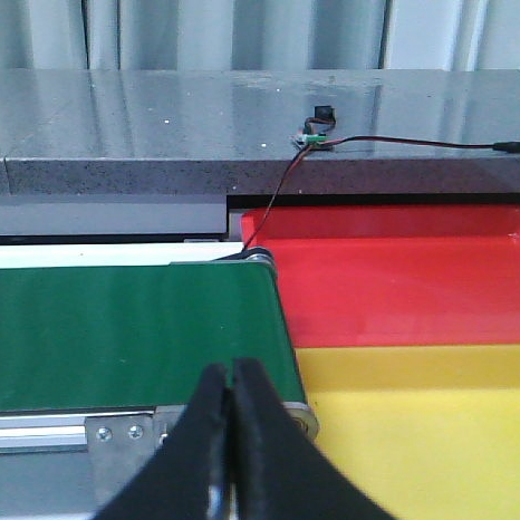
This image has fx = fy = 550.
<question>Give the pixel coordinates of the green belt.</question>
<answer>(74, 334)</answer>
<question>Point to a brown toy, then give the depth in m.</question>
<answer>This photo doesn't show any brown toy.</answer>
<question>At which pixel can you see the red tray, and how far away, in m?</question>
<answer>(408, 286), 0.52m</answer>
